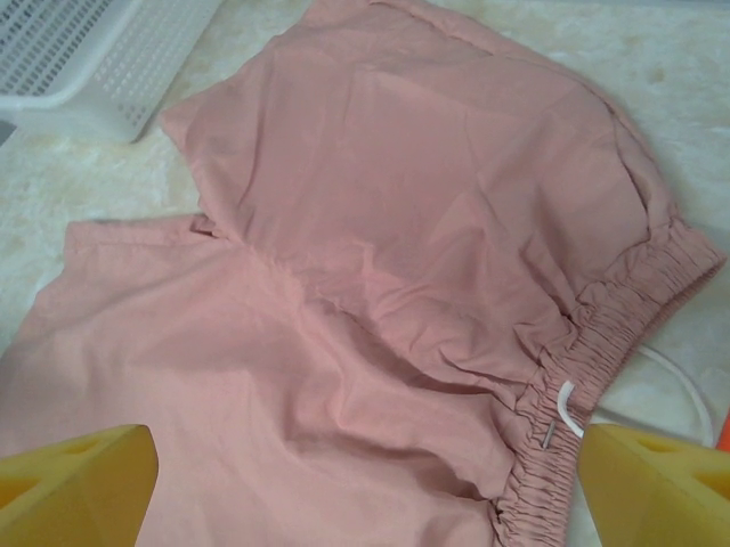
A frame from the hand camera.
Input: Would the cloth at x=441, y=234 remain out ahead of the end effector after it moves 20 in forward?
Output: No
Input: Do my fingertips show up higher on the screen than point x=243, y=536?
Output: Yes.
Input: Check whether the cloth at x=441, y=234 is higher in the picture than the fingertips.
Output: Yes.
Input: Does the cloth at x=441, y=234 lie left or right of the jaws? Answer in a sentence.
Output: Relative to the end effector, the cloth at x=441, y=234 falls on the right.
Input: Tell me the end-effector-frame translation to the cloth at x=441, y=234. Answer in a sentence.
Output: In the tool frame, the offset from the fingertips to the cloth at x=441, y=234 is 2.4 in right, 2.1 in down and 10.7 in forward.
